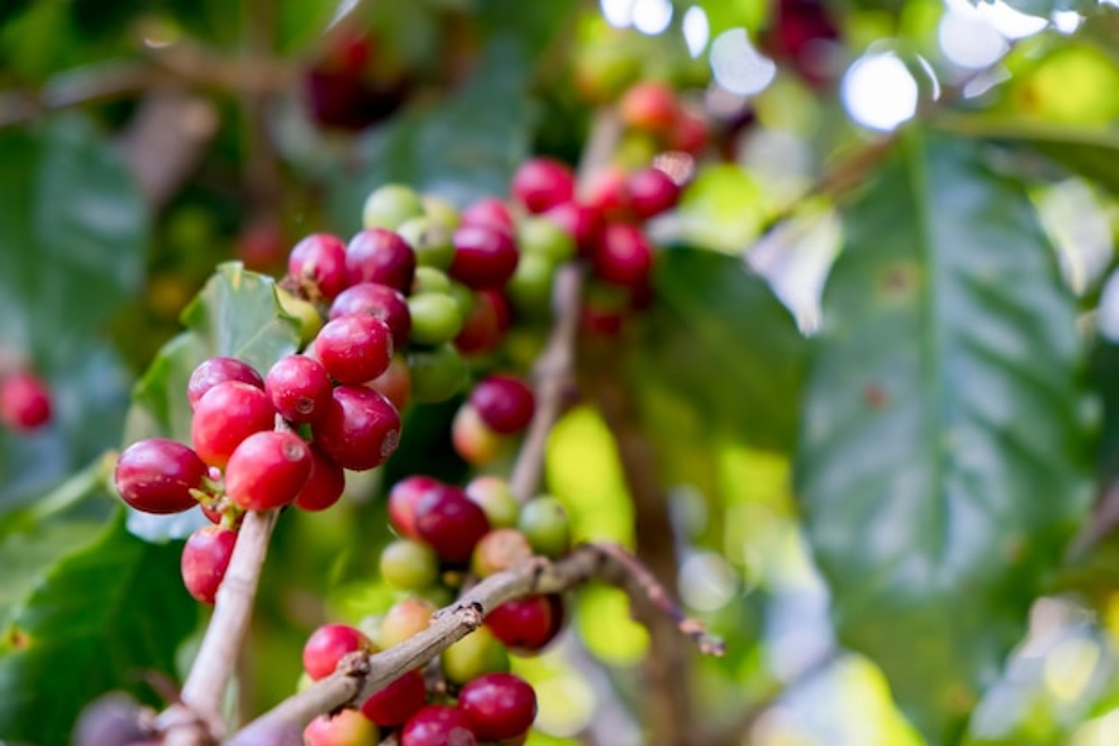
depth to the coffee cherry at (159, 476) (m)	0.305
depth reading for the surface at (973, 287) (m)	0.479
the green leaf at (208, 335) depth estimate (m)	0.369
